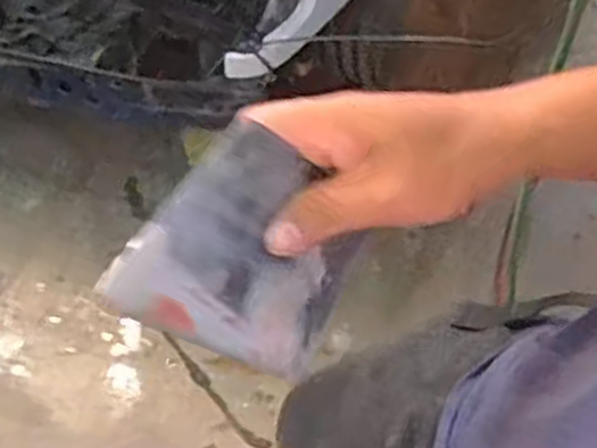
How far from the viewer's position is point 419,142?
14.82 inches

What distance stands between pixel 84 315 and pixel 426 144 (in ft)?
4.454

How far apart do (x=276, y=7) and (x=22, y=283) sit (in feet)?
2.507

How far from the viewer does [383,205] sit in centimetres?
38.0

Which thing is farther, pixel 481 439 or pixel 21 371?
pixel 21 371

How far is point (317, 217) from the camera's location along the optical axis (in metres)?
0.382

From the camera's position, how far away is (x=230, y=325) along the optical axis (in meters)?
0.399

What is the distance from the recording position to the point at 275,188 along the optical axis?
38.3 centimetres

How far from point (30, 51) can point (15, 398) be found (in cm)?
60.5

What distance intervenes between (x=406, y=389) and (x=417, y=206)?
37.0cm

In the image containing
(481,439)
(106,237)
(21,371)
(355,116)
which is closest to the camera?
(355,116)

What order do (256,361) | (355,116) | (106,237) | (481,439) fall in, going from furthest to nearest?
(106,237)
(481,439)
(256,361)
(355,116)

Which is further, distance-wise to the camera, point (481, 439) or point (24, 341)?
point (24, 341)

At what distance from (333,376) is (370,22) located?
72.5 centimetres

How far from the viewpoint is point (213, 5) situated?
136.3cm

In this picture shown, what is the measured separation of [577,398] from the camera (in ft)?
1.252

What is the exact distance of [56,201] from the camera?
1781mm

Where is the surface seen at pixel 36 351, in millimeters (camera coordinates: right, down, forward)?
(-483, 236, 1570)

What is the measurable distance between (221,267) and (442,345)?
0.367m

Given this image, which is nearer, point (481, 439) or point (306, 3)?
point (481, 439)

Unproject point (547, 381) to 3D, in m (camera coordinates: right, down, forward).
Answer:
(0.125, 0.079, 0.426)

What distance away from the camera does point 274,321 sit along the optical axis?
41.7cm

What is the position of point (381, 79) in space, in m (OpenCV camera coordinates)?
(0.139, -0.243, 1.426)
